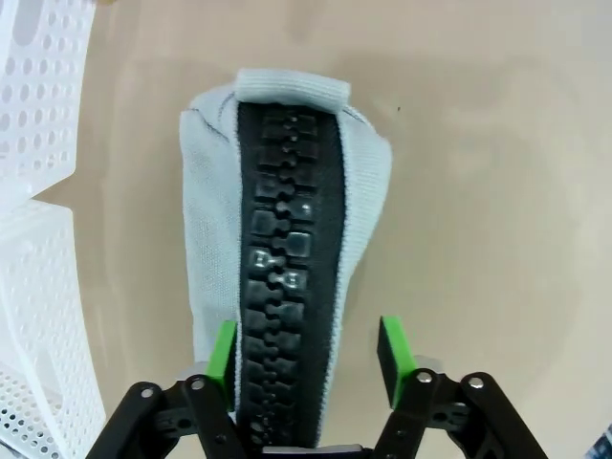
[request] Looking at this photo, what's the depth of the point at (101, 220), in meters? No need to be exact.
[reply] 0.18 meters.
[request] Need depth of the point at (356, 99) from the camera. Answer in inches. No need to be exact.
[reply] About 6 inches from the camera.
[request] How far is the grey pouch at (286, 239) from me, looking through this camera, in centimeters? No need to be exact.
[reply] It's 10 centimeters away.
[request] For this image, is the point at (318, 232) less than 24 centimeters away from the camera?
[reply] Yes
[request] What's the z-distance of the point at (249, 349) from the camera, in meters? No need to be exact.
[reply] Depth: 0.10 meters.
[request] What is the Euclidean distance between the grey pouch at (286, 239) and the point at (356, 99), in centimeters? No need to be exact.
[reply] My estimate is 8 centimeters.
